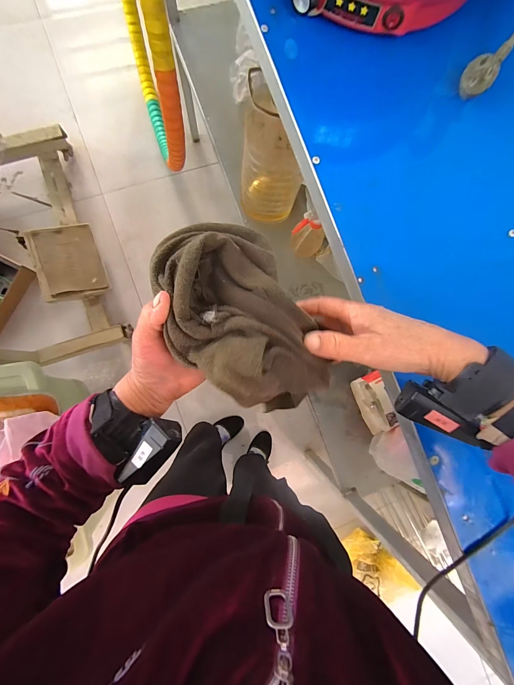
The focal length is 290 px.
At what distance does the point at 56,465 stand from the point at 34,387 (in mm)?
719

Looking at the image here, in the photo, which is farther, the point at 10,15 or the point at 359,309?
the point at 10,15

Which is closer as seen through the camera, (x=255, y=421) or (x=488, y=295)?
(x=488, y=295)

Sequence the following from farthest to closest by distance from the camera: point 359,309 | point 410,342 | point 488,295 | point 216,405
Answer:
point 216,405 > point 488,295 > point 359,309 > point 410,342

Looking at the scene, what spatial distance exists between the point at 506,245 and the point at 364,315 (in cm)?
47.9

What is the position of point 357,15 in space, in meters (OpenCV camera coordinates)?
(0.116, -0.373, 0.346)

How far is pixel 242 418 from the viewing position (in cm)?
116.5

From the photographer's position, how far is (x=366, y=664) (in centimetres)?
16.6

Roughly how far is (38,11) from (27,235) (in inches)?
42.88

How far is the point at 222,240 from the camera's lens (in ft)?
0.763

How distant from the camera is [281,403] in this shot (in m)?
0.348

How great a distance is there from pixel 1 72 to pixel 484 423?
73.67 inches

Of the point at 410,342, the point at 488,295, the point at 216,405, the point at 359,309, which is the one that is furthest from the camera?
the point at 216,405

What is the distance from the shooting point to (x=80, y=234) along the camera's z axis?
111.8 centimetres

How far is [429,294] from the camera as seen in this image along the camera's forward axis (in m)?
0.655

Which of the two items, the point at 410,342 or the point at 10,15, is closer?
the point at 410,342

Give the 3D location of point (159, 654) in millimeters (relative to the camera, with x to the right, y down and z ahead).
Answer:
(-50, 162, 148)

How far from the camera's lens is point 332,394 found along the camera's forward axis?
0.796m

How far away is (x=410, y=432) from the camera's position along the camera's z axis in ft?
1.089

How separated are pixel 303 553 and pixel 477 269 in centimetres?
61.3

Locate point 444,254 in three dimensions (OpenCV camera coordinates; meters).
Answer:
(0.389, -0.182, 0.607)

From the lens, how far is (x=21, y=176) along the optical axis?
123.5 cm

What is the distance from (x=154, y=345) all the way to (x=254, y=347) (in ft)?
0.321
